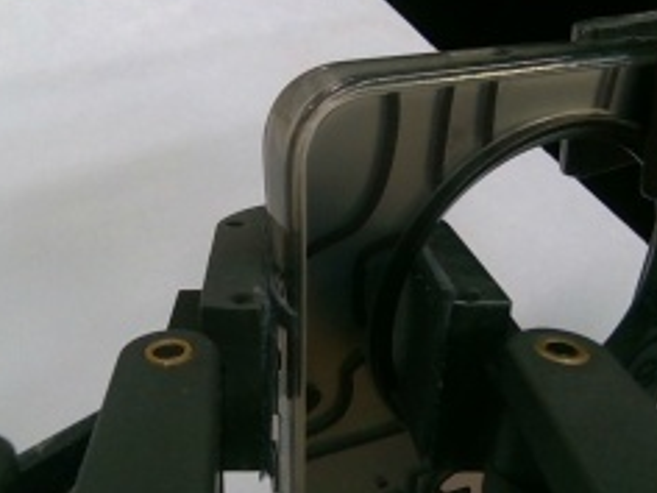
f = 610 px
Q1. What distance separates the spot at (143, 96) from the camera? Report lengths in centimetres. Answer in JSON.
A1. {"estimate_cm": 31}

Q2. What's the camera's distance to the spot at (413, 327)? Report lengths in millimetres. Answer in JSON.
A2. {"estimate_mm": 89}

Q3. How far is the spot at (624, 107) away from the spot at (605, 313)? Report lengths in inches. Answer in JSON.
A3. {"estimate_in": 13}

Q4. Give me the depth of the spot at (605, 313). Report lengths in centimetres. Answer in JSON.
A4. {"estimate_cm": 39}

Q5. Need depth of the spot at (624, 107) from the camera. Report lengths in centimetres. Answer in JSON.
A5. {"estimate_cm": 8}

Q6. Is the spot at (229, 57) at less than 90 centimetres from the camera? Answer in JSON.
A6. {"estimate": true}

